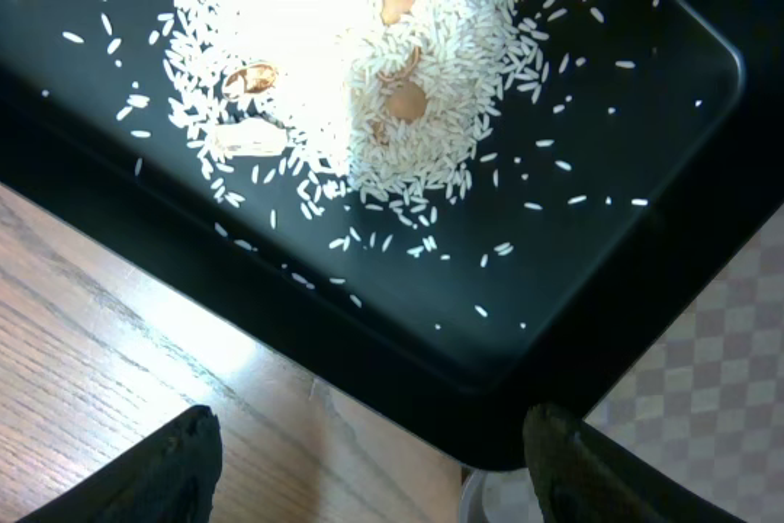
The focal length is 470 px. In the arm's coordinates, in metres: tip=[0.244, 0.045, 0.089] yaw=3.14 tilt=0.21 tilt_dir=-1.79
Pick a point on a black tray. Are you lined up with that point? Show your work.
Black tray: at (716, 159)
Spot straight below the gripper: (355, 283)
Error right in the picture ≈ 0.134 m
Error up in the picture ≈ 0.051 m
Picture right, in the arm's axes = (cos(yaw), sin(yaw)) = (cos(3.14), sin(3.14)) = (-1.000, 0.002)
Picture up, in the arm's axes = (-sin(yaw), cos(yaw)) = (-0.002, -1.000)
Move = error right × picture right + error up × picture up = 0.134 × (-1.000, 0.002) + 0.051 × (-0.002, -1.000) = (-0.134, -0.051) m
New position = tip + move = (0.244, 0.045) + (-0.134, -0.051) = (0.110, -0.006) m
Length of the move = √((-0.134)² + (-0.051)²) = 0.143 m
Lined up (within 0.02 m)? 0.143 ≥ 0.02, so no
